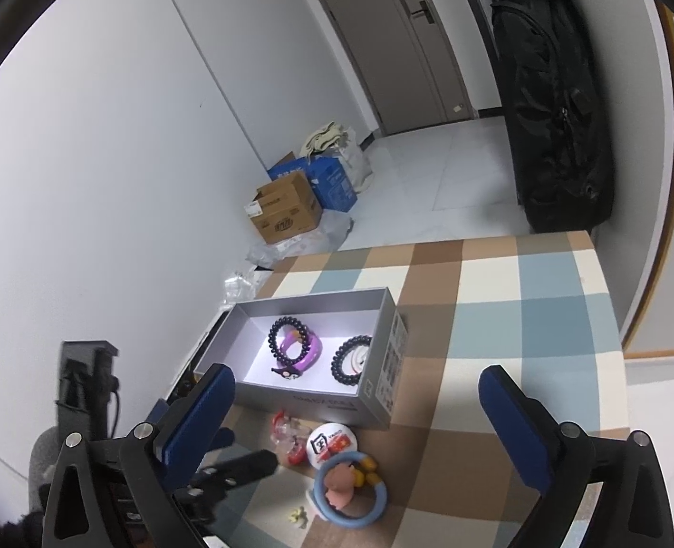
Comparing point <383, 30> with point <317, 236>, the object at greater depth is point <383, 30>.
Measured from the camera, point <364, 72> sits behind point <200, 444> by 196.4 cm.
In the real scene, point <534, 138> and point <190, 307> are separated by 116.7 cm, point to point.
